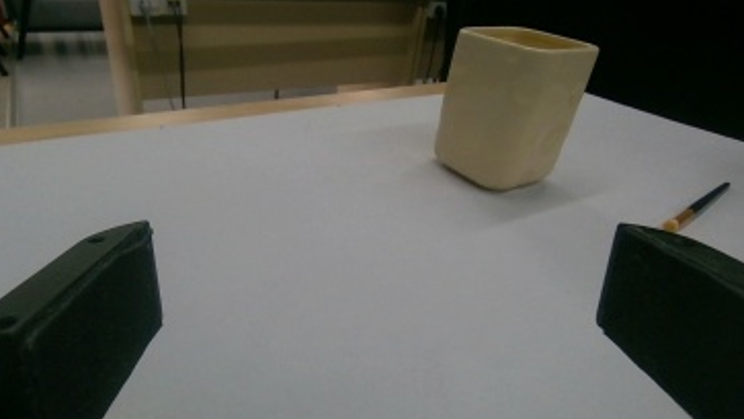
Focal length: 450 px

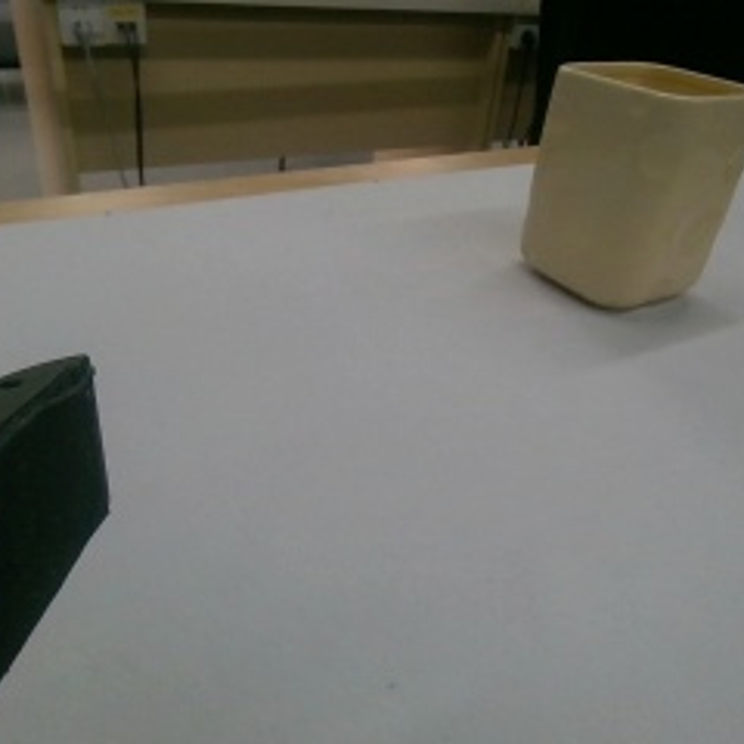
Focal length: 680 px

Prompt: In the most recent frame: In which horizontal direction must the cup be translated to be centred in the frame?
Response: Left

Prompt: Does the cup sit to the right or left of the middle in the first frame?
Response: Right

